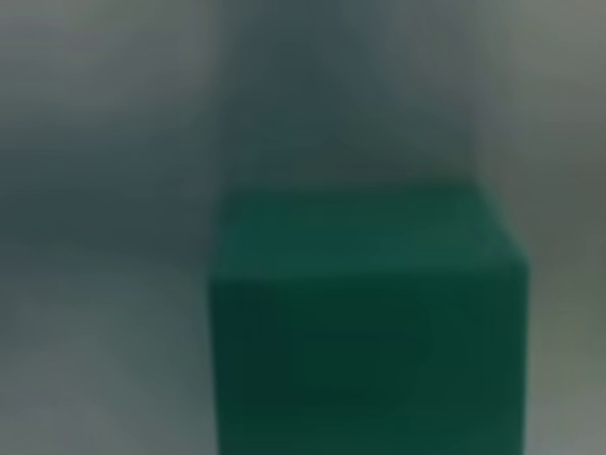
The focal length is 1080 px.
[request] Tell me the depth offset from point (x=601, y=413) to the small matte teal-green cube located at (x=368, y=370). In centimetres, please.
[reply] Around -5.0 cm.
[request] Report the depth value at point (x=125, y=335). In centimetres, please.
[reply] Around 19.2 cm.
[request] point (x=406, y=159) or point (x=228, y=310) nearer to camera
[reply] Point (x=228, y=310).
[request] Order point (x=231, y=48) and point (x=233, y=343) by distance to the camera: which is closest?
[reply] Point (x=233, y=343).
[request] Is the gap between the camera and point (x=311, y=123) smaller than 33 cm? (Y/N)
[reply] Y.
